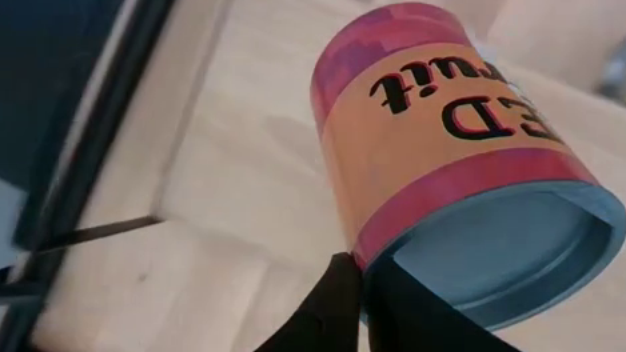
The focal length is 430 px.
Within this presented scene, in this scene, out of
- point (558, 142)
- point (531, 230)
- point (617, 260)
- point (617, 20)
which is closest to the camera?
point (558, 142)

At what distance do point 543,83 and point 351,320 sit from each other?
293 mm

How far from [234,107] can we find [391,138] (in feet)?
0.752

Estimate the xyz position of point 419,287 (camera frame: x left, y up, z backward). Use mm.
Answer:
(-21, -22, -83)

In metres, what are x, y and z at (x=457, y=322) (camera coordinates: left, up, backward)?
(-0.023, -0.024, -0.068)

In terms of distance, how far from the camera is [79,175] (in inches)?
13.76

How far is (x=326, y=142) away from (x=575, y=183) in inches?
2.46

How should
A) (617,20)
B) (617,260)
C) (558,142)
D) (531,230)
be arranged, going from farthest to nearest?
1. (617,20)
2. (617,260)
3. (531,230)
4. (558,142)

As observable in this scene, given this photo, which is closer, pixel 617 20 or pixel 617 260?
pixel 617 260

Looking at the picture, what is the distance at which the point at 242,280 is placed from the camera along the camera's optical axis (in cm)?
35.7

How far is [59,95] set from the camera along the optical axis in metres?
0.357

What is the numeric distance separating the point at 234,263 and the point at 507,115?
0.973 ft

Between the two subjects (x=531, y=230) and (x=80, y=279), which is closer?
(x=531, y=230)

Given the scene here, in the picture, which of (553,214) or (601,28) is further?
(601,28)

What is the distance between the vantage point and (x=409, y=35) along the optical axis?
0.120 m

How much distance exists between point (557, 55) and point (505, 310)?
0.295m

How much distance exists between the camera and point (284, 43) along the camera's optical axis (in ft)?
1.013

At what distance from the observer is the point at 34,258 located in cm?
35.3

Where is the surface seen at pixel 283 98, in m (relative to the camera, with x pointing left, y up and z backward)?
(0.021, 0.055, -0.310)

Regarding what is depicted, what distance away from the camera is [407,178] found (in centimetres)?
8.9

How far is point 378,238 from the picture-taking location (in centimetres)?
8.9

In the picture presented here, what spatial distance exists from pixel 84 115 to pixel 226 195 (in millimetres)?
137

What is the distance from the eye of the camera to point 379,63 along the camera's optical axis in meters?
0.115
